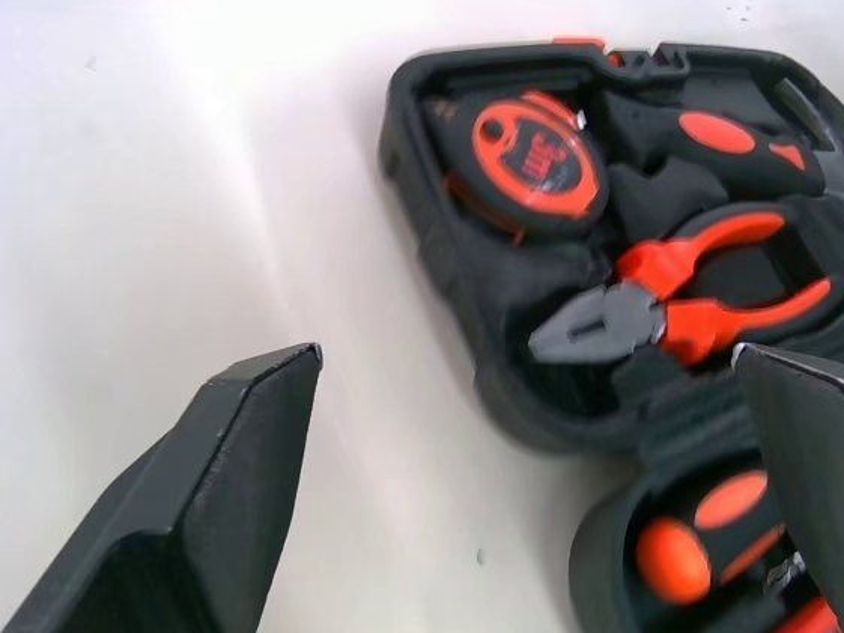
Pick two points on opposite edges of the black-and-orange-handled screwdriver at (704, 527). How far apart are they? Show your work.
Actual size ≈ 2.7 cm
Edges: (682, 493), (737, 575)
Apparent size = √((737 - 682)² + (575 - 493)²) = 99 px
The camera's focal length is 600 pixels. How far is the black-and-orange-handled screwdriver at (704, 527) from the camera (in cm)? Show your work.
Depth = focal length × actual size / apparent size = 600 × 2.7 / 99 = 16.4 cm
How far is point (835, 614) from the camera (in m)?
0.074
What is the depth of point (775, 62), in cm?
29.1
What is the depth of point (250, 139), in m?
0.198
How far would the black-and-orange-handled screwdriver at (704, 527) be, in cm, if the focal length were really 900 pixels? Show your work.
Depth = focal length × actual size / apparent size = 900 × 2.7 / 99 = 24.5 cm
